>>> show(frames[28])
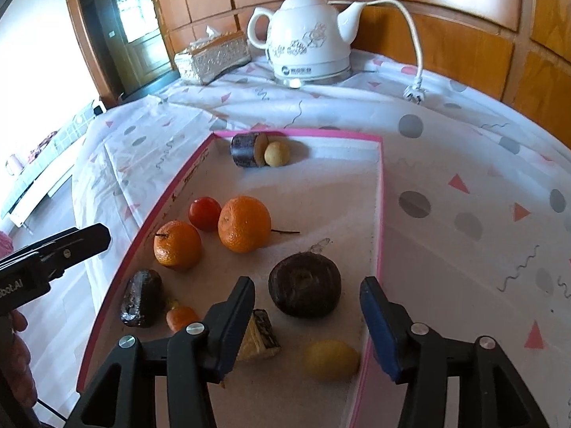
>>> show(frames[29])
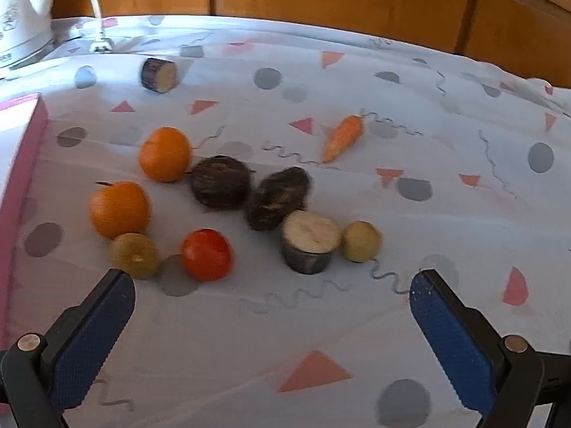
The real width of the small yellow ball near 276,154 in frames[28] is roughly 2.5 cm.
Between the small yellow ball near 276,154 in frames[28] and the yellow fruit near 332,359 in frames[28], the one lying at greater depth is the small yellow ball.
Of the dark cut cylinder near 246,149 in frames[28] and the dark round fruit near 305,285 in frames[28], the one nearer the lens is the dark round fruit.
